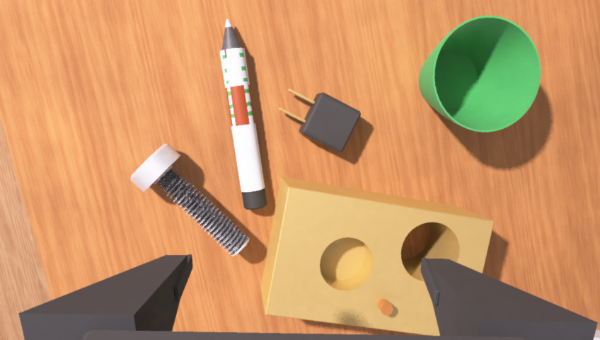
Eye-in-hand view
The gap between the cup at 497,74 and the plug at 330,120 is 40 mm.
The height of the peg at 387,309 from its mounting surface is 7 mm.
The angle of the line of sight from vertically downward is 10 deg.
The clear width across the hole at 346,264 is 31 mm.
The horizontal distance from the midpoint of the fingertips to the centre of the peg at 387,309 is 89 mm.
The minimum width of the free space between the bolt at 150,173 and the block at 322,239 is 14 mm.
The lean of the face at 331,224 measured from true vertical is 90 deg.
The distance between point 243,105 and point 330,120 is 53 mm.
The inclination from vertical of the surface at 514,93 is 12 deg.
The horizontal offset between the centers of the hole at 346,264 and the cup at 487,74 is 131 mm.
